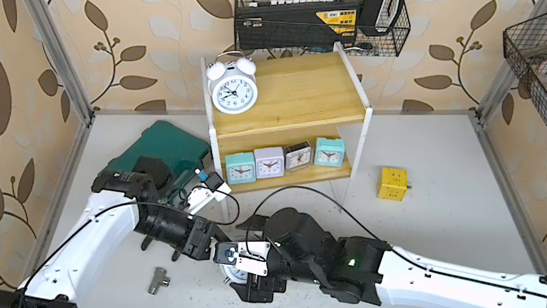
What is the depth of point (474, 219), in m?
1.010
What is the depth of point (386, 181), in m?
1.015
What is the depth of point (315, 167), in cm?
90.6
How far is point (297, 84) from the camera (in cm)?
82.2
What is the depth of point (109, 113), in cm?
126.0
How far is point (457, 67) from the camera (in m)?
1.139
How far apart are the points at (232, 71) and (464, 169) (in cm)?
73.1
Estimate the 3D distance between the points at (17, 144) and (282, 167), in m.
0.601
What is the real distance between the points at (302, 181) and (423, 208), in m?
0.359
